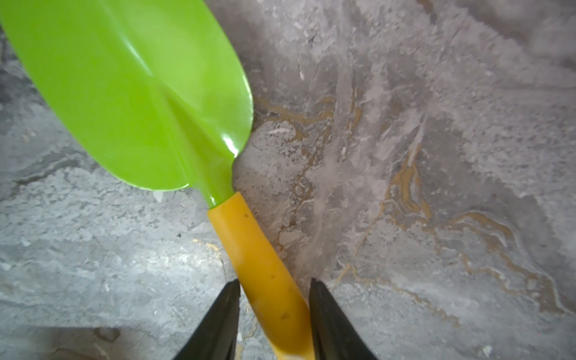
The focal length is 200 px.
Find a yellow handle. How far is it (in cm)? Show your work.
Pixel: (271, 289)
Opposite edges: (244, 291), (287, 270)
Span in pixels = sqrt((287 - 244)^2 + (291 - 270)^2) = 48 px
True span ≈ 2.0 cm
Depth = focal length * true span / span in pixels = 200 * 2.0 / 48 = 8.3 cm
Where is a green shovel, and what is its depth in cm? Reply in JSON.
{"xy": [135, 70], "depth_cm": 8.6}
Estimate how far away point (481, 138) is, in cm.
9.6
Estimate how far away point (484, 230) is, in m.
0.104
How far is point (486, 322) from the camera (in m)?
0.114
